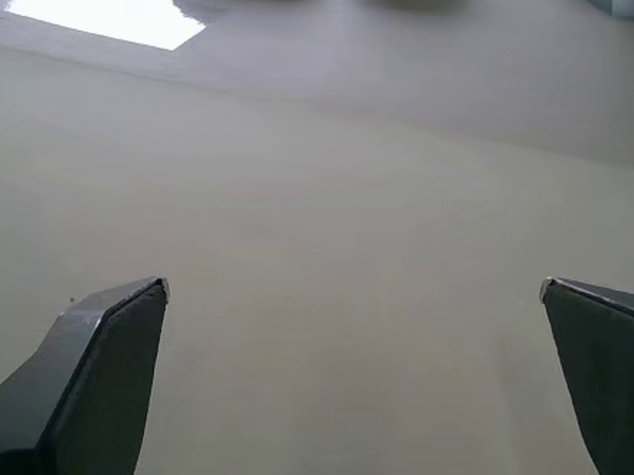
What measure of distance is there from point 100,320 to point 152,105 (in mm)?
143

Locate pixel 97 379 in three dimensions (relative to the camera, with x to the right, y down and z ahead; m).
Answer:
(-0.027, 0.017, 0.068)

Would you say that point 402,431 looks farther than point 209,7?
No

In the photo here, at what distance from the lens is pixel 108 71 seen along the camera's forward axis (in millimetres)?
220

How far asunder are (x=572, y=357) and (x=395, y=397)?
3.6cm

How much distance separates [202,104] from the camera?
0.206m

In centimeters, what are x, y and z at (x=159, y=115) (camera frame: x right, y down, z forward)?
(-5.4, -4.2, 19.8)

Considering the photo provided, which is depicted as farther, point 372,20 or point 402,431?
point 372,20

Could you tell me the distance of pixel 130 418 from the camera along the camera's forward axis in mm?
79

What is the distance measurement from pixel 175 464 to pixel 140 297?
0.027m

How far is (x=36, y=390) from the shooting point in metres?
0.063

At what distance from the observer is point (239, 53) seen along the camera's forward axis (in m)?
0.244

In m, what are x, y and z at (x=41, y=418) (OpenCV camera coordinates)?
(-0.030, 0.020, 0.060)

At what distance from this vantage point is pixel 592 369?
86 mm

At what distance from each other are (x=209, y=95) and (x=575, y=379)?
164 mm

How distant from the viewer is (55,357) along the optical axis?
6.8cm

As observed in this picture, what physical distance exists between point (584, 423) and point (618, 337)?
20mm

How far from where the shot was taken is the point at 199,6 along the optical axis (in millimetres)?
283

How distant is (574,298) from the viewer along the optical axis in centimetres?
9.3
